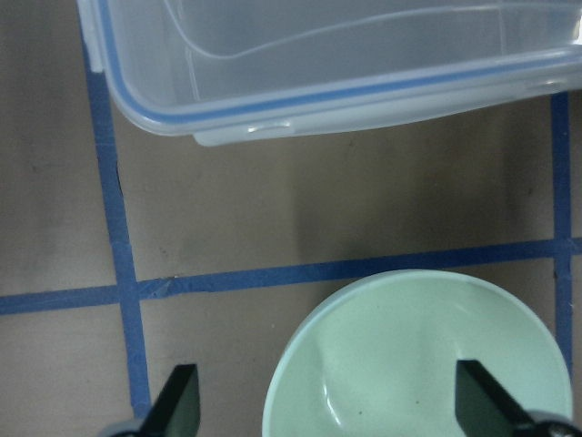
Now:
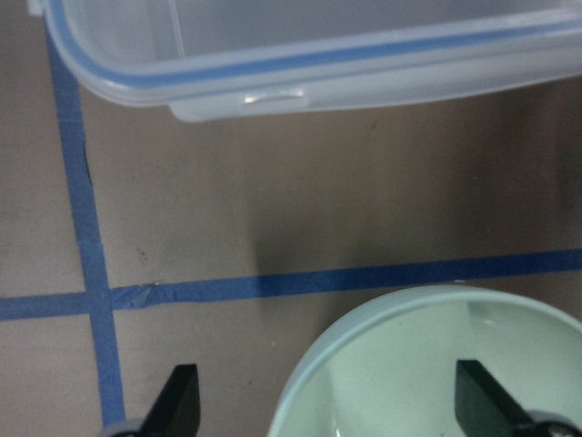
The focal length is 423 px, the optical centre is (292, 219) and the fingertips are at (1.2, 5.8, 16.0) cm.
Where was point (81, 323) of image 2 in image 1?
[113, 311]
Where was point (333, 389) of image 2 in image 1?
[322, 361]
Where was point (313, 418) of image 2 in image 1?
[305, 388]
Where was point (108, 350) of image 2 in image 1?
[135, 333]
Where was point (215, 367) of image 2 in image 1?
[225, 347]
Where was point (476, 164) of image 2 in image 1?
[437, 173]
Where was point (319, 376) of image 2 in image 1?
[309, 350]
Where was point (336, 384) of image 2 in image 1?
[324, 357]
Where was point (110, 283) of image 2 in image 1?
[137, 277]
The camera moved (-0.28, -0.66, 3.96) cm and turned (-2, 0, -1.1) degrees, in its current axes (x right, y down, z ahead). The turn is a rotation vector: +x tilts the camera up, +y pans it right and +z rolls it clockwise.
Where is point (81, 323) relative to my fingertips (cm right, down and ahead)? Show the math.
In image 1: (113, 311)
Lens distortion: small
With the camera's turn undone = (113, 311) rotated by (2, 0, 1.1) degrees = (113, 292)
Disparity in x = 113 - 81 = 32 px
Pixels from centre = 113 - 292 = -179 px
Depth = (focal length · move right - pixels from centre · move ahead) / disparity = (423 · (-0.28) - (-179) · 3.96) / 32 = (-118.44 - (-708.84)) / 32 = 590.4 / 32 = 18.4 cm
Right of the camera = (x - centre x) · depth / focal length = (81 - 292) · 18.4 / 423 = -9.2 cm
Down from the camera = (y - centre y) · depth / focal length = (323 - 219) · 18.4 / 423 = 4.5 cm
Offset = (right, down, depth) - fingertips = (-9.2, 4.5, 18.4) - (1.2, 5.8, 16.0) = (-10.4, -1.3, 2.4) cm
If I closed now, would that point be between the fingertips? no
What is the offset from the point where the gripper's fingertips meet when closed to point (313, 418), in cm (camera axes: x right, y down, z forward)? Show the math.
In image 1: (305, 388)
Lens distortion: small
With the camera's turn undone = (305, 388) rotated by (2, 0, 1.1) degrees = (302, 371)
Disparity in y = 371 - 418 = -47 px
Pixels from centre = 371 - 219 = 152 px
Depth = (focal length · move down - pixels from centre · move ahead) / disparity = (423 · (-0.66) - 152 · 3.96) / (-47) = (-279.18 - 601.92) / (-47) = -881.1 / (-47) = 18.7 cm
Right of the camera = (x - centre x) · depth / focal length = (313 - 292) · 18.7 / 423 = 0.9 cm
Down from the camera = (y - centre y) · depth / focal length = (418 - 219) · 18.7 / 423 = 8.8 cm
Offset = (right, down, depth) - fingertips = (0.9, 8.8, 18.7) - (1.2, 5.8, 16.0) = (-0.3, 3.0, 2.7) cm
If I closed now, would that point be between the fingertips? no
